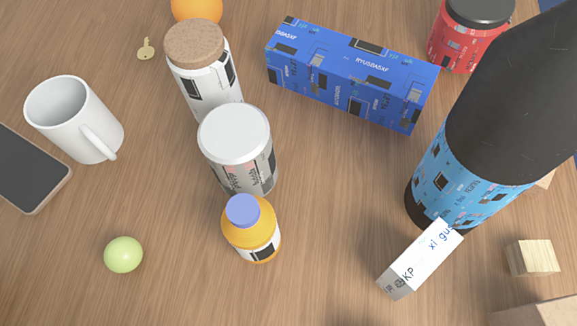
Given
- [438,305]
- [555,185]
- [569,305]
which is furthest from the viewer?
[555,185]

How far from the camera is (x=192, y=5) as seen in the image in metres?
0.532

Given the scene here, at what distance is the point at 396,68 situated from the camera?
17.81 inches

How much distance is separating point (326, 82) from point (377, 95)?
0.221 ft

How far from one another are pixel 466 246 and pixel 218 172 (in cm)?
28.7

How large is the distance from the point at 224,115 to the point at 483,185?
0.245 meters

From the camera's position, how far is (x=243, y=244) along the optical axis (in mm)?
356

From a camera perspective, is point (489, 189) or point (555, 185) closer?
point (489, 189)

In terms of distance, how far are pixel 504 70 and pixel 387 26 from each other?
0.380 m

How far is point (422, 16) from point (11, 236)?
25.11 inches

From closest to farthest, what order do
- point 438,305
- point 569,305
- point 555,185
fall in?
point 569,305
point 438,305
point 555,185

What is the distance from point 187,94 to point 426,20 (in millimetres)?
380

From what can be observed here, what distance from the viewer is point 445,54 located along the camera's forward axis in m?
0.504

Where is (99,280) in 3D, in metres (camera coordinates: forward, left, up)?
(0.428, 0.214, -0.134)

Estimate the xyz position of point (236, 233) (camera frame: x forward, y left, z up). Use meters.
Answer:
(0.351, 0.049, -0.066)

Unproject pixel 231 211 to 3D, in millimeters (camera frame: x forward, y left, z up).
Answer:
(338, 52, -44)

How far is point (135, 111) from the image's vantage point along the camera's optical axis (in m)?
0.530

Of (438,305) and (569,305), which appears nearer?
(569,305)

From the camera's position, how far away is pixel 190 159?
491 millimetres

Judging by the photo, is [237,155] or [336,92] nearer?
[237,155]

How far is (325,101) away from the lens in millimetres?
512

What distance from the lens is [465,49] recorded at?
0.482m

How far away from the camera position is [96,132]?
0.456 metres
